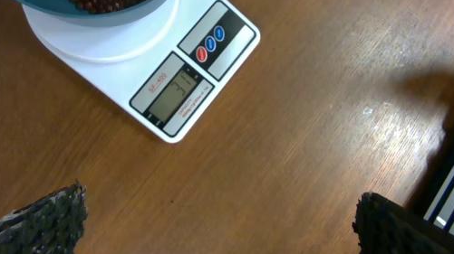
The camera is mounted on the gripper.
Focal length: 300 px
**What side-to-side motion aligns the claw with the red button at pixel (202, 52)?
A. left 24 mm
B. right 24 mm**
A.

**Does the scale at pixel (162, 61) appear on the left or right relative to the tool tip?
A. left
B. right**
A.

**tcp to the scale at pixel (162, 61) along the approach axis, how far
A. 207 mm
B. 141 mm**
A.

